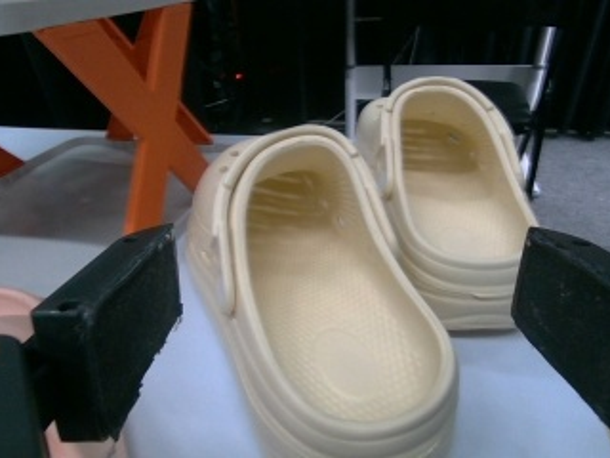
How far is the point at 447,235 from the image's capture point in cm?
26.0

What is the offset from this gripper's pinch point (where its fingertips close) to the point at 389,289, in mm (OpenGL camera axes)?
(32, -22, -86)

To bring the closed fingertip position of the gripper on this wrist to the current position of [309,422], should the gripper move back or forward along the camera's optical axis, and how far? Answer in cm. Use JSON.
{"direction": "forward", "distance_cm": 2.8}

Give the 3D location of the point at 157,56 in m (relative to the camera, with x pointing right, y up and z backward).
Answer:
(-0.100, 0.117, -0.279)

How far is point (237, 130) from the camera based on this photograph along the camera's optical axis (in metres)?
2.098

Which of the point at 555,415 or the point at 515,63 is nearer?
the point at 555,415

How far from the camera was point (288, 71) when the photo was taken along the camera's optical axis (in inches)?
70.14

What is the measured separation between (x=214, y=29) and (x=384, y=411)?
2078 millimetres

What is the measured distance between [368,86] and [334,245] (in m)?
1.739

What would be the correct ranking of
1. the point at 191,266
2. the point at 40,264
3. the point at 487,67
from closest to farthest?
the point at 191,266
the point at 40,264
the point at 487,67

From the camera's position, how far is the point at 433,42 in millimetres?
1735

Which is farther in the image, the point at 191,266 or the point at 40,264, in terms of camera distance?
the point at 40,264

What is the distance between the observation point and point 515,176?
256 millimetres

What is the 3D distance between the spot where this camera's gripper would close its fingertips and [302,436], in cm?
7.2

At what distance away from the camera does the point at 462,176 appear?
13.26 inches

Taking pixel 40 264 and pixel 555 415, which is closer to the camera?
pixel 555 415

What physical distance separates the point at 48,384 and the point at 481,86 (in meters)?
1.435

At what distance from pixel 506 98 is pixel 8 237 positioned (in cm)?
122.1

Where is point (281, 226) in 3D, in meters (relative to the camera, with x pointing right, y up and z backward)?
(-0.017, 0.002, -0.294)

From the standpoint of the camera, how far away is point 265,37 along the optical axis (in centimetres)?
182.8

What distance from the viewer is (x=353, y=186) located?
8.62 inches

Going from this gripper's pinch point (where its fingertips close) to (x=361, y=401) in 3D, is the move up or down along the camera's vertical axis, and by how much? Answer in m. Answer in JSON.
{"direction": "down", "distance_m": 0.063}

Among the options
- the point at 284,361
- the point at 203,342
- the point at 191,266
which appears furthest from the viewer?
the point at 191,266

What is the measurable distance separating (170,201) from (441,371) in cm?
29.3

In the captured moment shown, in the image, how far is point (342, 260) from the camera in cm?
24.2

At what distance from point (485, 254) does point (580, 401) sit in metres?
0.085

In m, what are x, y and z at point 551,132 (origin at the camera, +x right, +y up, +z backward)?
(1.216, 0.475, -2.030)
